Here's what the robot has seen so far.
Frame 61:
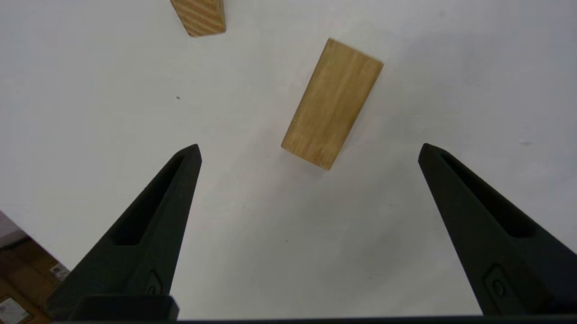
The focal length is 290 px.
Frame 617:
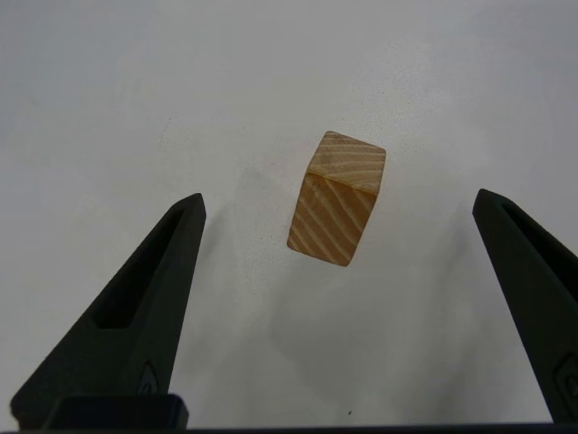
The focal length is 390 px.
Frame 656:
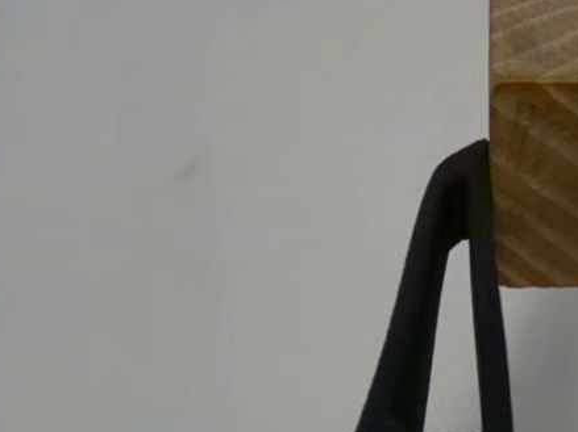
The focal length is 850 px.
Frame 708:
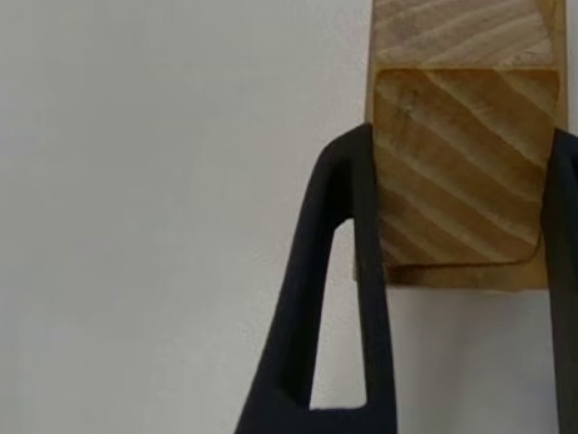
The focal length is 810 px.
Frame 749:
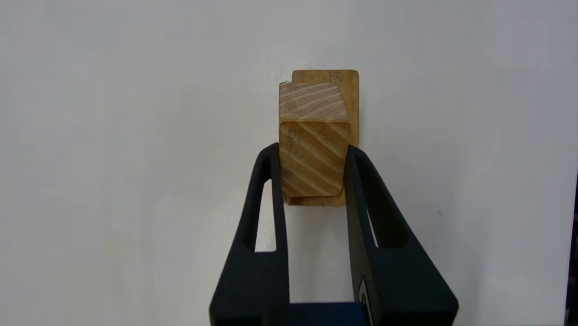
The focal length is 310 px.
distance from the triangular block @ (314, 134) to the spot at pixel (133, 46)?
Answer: Roughly 14.0 centimeters
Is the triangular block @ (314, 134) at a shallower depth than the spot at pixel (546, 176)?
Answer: Yes
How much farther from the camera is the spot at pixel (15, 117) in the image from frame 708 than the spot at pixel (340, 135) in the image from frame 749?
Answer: 6.8 centimeters
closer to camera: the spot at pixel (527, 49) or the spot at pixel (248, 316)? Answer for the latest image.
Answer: The spot at pixel (248, 316)
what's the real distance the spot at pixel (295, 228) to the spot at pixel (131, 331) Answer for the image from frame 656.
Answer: Roughly 6.1 centimeters
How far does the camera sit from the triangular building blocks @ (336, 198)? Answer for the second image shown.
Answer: Roughly 13.0 centimeters
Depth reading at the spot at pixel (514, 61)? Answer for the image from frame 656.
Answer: Roughly 11.1 centimeters
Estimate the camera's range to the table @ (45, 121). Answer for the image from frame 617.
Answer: Roughly 16.4 centimeters
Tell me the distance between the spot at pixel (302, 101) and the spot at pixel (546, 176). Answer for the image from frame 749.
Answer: Roughly 13.7 centimeters
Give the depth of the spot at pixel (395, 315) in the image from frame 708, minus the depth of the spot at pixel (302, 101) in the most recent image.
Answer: 4.2 centimeters
